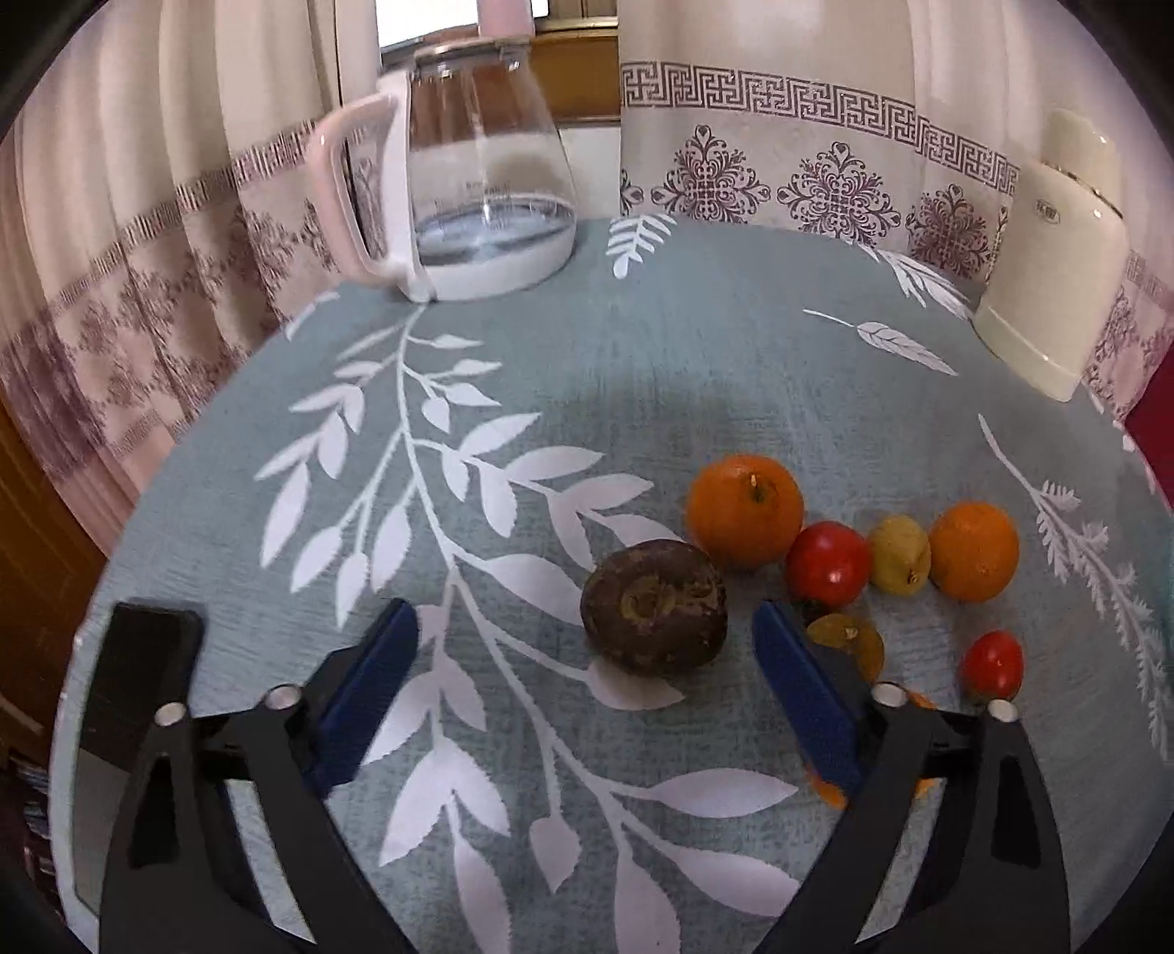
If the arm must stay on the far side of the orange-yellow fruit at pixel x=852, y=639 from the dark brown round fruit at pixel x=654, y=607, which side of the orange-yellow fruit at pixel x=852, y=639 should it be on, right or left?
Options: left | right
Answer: right
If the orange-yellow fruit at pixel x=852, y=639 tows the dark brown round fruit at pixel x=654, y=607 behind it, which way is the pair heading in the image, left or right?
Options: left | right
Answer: right
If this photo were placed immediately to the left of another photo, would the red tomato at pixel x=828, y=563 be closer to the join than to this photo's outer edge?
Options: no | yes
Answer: yes
